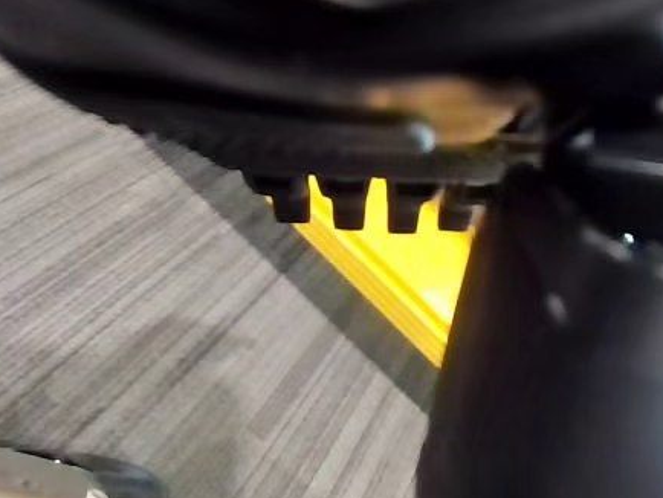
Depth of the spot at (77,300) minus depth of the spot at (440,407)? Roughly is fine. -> 55 cm
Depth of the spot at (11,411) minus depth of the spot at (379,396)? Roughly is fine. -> -19 cm
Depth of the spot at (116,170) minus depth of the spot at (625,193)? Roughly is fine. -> 67 cm
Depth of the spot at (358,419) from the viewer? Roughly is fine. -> 71 cm
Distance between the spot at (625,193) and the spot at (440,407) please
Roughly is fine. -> 4 cm
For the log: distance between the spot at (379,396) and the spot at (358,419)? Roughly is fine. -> 5 cm
